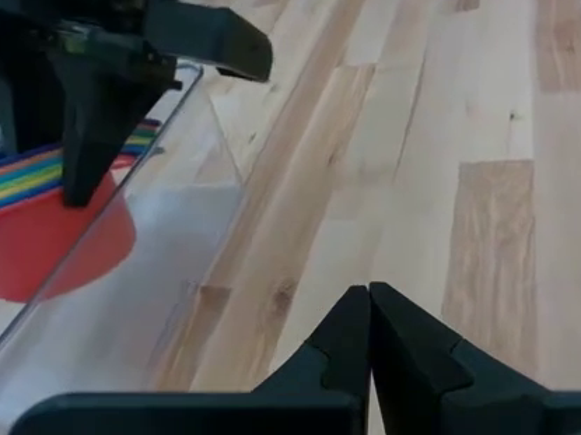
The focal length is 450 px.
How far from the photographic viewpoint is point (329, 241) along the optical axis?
29.0 centimetres

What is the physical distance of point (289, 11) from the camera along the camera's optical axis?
574 mm

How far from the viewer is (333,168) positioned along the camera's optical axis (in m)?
0.338

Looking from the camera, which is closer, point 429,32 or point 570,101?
point 570,101

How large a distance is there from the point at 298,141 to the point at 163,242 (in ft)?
0.438

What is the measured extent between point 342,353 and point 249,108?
393 mm

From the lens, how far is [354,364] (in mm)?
65

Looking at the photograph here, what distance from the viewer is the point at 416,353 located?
2.67 inches

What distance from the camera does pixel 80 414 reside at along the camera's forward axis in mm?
36

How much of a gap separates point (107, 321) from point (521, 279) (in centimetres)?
25.7

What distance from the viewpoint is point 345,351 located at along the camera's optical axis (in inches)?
2.71

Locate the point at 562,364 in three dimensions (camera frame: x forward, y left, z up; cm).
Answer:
(19.3, -12.2, -6.6)

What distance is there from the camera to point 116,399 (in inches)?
1.43

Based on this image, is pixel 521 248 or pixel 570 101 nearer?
pixel 521 248

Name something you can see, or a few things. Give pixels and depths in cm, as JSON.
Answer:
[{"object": "basket", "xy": [55, 346], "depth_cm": 30.7}]

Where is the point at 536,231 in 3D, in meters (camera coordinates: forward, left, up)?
(0.243, -0.138, -0.008)

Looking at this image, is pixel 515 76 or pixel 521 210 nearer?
pixel 521 210

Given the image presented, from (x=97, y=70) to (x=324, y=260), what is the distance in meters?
0.159
